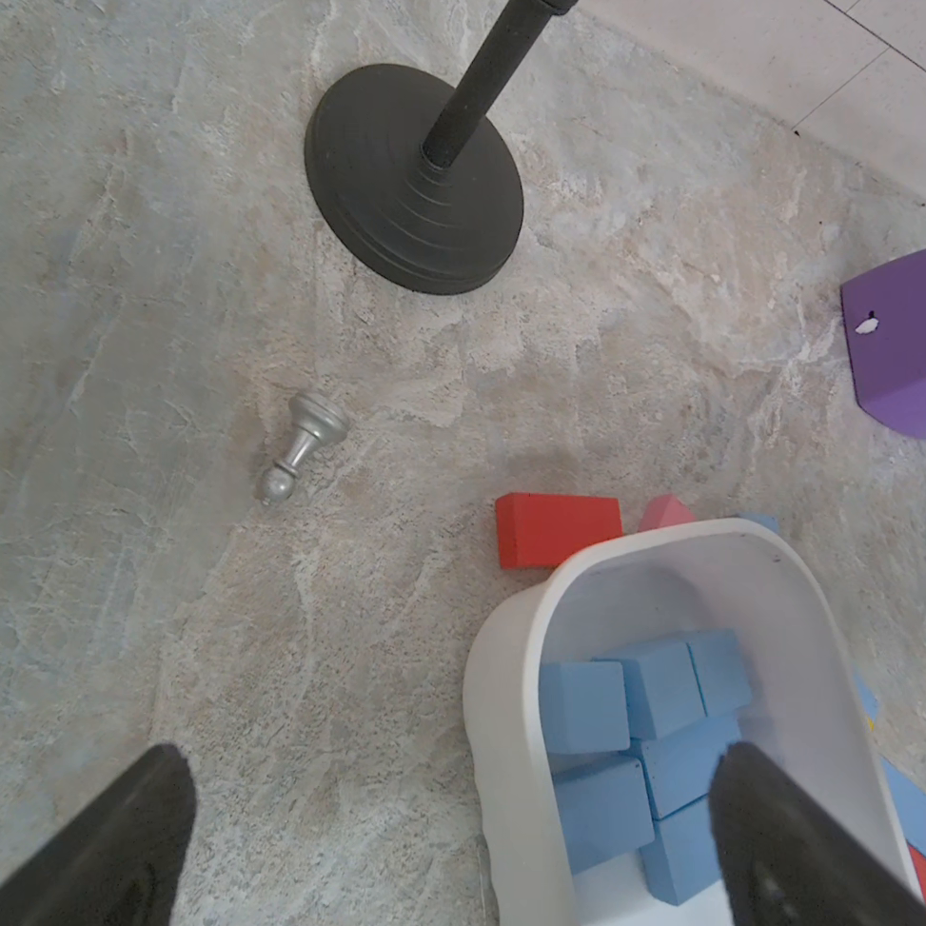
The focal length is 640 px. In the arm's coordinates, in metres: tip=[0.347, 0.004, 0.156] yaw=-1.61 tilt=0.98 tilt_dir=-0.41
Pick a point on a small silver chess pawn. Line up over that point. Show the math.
Small silver chess pawn: at (304, 446)
Where the gripper would land: (254, 732)
Gap right in the picture ≈ 0.004 m
Gap up in the picture ≈ 0.089 m
Picture right, in the arm's axes = (cos(yaw), sin(yaw)) = (cos(-1.61), sin(-1.61)) = (-0.039, -0.999)
Picture up, in the arm's axes = (-sin(yaw), cos(yaw)) = (0.999, -0.039)
Move = gap right * picture right + gap up * picture up = 0.004 * (-0.039, -0.999) + 0.089 * (0.999, -0.039) = (0.089, -0.007) m
Goal = tip + move = (0.347, 0.004) + (0.089, -0.007) = (0.436, -0.003) m
Length of the move = sqrt(0.089^2 + (-0.007)^2) = 0.089 m
Already lined up (within 0.02 m)? 0.089 >= 0.02, so no
